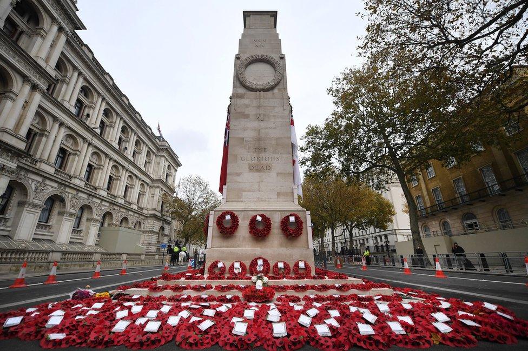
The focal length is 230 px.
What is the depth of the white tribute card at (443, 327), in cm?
348.8
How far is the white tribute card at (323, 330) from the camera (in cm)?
350.6
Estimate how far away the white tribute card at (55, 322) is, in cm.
370.3
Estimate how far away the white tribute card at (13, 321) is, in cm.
372.7
